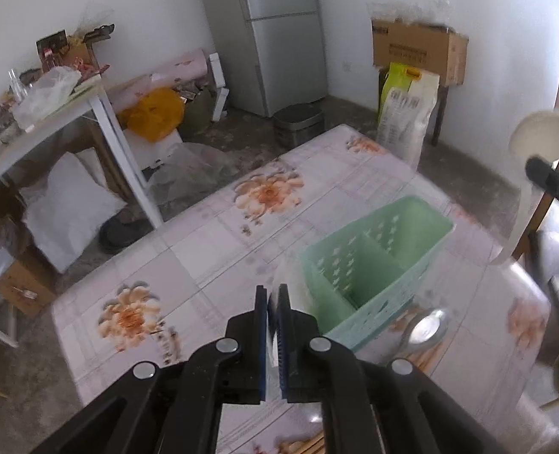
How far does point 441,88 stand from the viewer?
0.969m

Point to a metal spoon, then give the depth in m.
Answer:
[426, 326], 0.257 m

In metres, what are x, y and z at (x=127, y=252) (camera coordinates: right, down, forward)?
(-0.264, 0.043, 0.402)

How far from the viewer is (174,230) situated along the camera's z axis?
0.423 metres

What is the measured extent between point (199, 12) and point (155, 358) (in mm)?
2137

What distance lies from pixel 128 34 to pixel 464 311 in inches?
84.08

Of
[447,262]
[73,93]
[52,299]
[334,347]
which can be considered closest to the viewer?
[334,347]

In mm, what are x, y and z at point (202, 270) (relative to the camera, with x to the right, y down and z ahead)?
(-113, 63, 369)

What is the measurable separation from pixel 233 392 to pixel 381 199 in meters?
0.422

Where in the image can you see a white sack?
(405,114)

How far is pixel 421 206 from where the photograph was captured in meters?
0.219

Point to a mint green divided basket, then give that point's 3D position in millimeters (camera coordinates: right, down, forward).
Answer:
[376, 269], at (92, 40, 234)

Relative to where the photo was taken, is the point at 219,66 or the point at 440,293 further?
the point at 219,66

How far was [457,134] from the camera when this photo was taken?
1229 millimetres

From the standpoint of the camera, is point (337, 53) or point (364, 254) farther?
point (337, 53)

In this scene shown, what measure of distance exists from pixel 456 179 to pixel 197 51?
1.871 metres

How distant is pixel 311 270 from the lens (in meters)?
0.207

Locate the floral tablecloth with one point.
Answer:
(221, 250)

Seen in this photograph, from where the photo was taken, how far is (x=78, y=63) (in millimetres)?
914

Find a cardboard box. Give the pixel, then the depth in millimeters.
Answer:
[418,46], 894 millimeters

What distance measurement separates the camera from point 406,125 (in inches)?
41.14

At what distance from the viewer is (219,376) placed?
65 millimetres
